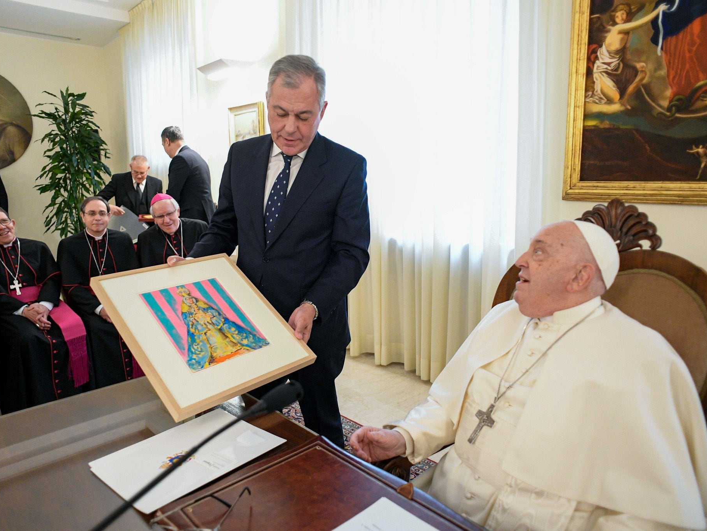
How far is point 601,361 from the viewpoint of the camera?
123 cm

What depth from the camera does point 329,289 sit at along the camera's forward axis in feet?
5.70

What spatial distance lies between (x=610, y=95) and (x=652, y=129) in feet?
0.97

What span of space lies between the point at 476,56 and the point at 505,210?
3.39 feet

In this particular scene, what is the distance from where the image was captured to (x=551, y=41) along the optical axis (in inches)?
112

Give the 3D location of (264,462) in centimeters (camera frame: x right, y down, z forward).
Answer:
(-21, 46, 114)

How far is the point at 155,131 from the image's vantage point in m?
7.34

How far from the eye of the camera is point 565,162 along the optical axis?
2856 millimetres

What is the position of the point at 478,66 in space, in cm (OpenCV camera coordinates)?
(83, -131, 324)

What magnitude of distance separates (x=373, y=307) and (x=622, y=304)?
9.34ft

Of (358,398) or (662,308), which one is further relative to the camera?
(358,398)

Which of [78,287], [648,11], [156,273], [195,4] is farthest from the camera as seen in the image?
[195,4]

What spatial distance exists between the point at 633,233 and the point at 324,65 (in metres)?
3.47

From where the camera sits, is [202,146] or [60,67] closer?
[202,146]

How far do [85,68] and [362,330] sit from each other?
754 cm

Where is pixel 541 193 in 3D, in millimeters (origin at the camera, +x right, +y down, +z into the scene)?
(1147, -441, 2988)

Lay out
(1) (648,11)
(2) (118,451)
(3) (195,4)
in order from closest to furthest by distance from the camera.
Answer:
(2) (118,451)
(1) (648,11)
(3) (195,4)

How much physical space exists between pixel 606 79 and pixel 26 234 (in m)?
8.96

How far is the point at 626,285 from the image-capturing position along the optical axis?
1447 millimetres

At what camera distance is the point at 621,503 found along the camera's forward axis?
3.65ft

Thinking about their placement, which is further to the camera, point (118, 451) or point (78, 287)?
point (78, 287)

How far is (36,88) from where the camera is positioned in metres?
8.09

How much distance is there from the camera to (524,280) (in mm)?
1438
